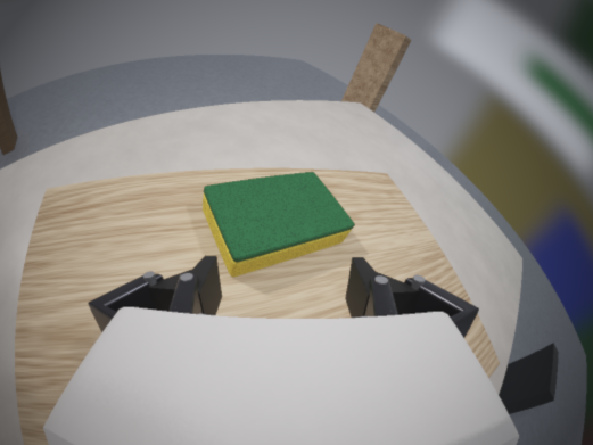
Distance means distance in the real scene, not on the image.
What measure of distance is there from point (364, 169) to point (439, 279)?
7.27 inches

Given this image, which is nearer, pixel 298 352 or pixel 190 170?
pixel 298 352

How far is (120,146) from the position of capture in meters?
0.234

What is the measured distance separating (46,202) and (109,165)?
80 mm

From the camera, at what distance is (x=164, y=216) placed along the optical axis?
0.627 ft

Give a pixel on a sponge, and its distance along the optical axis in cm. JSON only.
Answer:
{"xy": [272, 220], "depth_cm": 18.8}

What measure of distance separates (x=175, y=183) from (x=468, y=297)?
13.70 inches

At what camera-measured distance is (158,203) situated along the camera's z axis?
0.198 meters

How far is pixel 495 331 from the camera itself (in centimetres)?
23.1

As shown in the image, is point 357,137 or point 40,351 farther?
point 357,137

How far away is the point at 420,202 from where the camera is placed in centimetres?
35.1

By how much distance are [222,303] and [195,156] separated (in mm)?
172

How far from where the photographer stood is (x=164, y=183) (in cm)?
21.5

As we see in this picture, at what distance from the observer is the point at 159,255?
16.8 cm

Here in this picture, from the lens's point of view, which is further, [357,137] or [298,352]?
[357,137]

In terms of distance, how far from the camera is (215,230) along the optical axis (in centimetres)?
18.2

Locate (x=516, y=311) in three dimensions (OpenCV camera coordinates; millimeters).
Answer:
(349, 128, 274)

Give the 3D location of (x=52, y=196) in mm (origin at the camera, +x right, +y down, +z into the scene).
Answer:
(-232, -32, 161)
